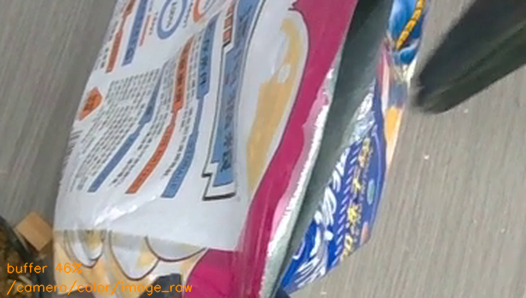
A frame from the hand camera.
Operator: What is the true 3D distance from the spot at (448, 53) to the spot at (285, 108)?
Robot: Roughly 0.035 meters.
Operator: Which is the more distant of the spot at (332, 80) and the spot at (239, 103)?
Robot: The spot at (239, 103) lies farther out.
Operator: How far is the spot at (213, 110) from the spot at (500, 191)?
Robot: ~0.337 meters
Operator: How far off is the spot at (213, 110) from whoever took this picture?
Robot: Approximately 0.202 meters.
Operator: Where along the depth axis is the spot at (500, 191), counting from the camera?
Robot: The camera is 0.475 meters from the spot at (500, 191).
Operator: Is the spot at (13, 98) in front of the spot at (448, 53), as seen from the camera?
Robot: No.
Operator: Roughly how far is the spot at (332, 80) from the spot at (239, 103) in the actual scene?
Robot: Approximately 0.057 meters.
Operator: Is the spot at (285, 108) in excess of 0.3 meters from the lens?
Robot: No.
